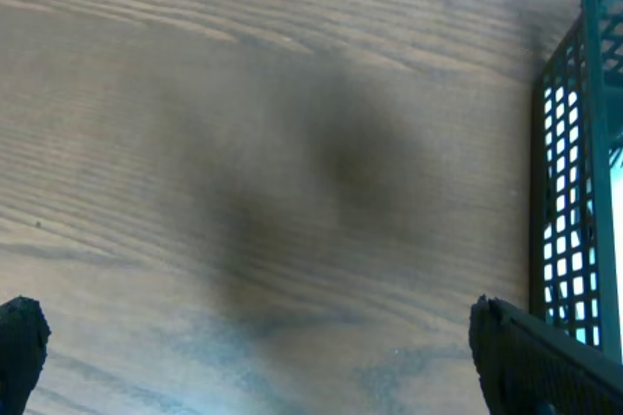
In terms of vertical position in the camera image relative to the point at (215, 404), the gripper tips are further up.
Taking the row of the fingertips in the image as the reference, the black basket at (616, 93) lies above it.
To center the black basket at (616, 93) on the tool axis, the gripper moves 26 centimetres right and 2 centimetres down.
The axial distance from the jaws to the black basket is 24 centimetres.
